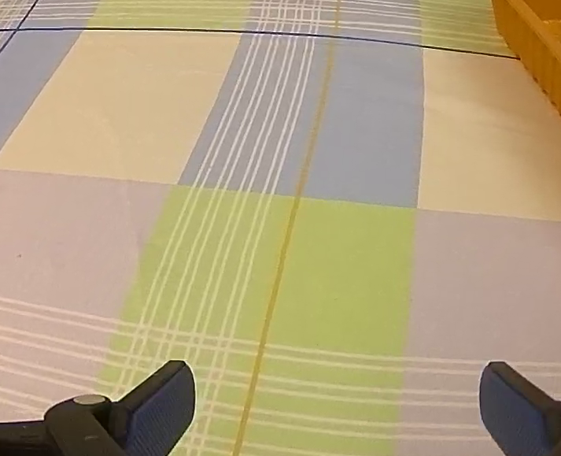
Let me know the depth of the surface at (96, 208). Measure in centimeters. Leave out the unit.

35.4

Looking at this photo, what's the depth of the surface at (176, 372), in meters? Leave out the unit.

0.134

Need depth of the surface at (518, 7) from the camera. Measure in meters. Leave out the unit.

0.368

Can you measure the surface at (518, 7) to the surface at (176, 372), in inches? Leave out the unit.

14.0

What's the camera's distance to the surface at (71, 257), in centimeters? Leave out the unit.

33.2

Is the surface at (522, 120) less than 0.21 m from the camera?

No

